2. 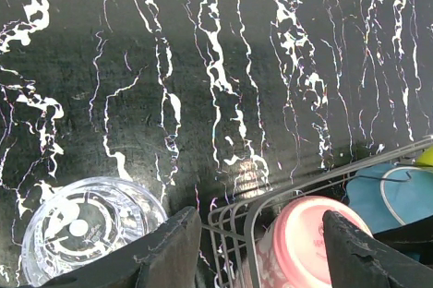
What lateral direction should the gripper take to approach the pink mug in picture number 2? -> Right
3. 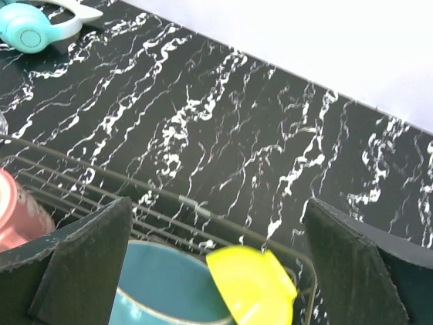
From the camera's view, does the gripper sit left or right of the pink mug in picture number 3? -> Right
